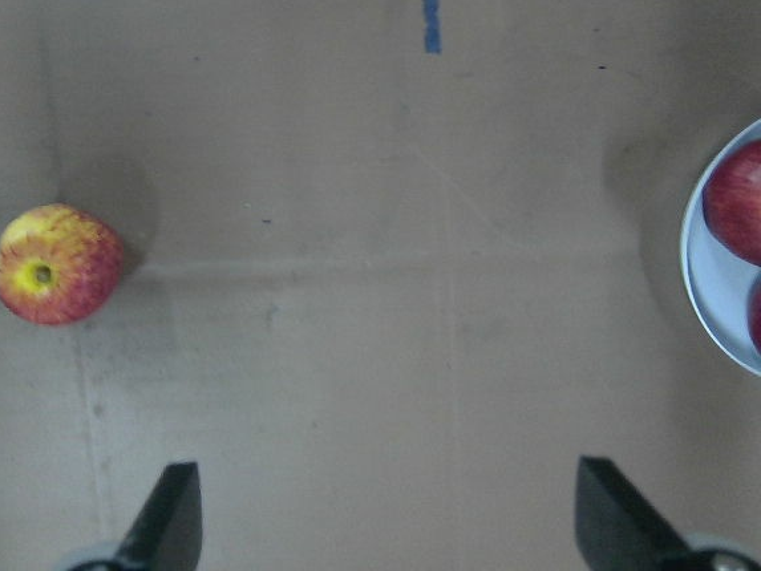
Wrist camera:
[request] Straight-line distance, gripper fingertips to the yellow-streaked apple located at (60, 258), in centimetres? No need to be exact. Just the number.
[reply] 26
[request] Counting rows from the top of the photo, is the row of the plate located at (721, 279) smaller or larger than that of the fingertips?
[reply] smaller
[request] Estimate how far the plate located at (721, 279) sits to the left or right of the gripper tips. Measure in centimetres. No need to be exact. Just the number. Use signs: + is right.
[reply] 24
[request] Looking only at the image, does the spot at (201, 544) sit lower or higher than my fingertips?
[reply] lower
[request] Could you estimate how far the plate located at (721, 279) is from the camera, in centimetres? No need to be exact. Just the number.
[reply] 40
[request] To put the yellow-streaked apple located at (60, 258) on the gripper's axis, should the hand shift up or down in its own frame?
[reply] up
